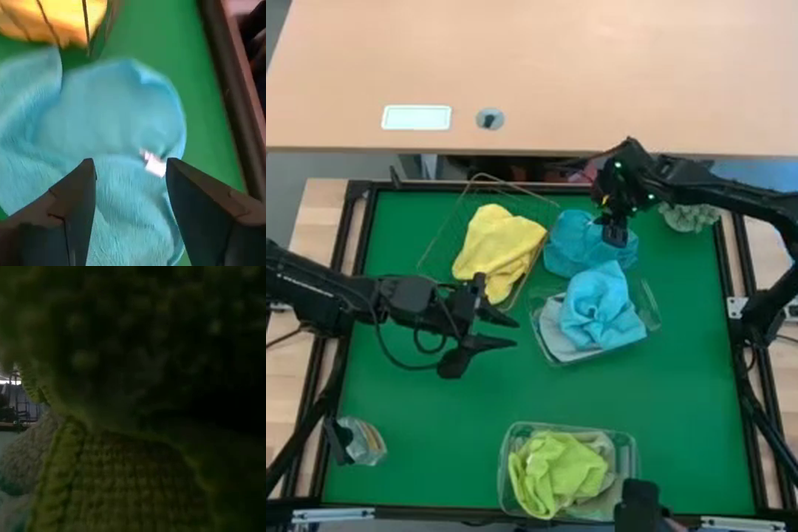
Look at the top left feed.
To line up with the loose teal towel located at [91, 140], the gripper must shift left.
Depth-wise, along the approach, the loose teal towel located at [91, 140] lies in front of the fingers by 11.3 cm.
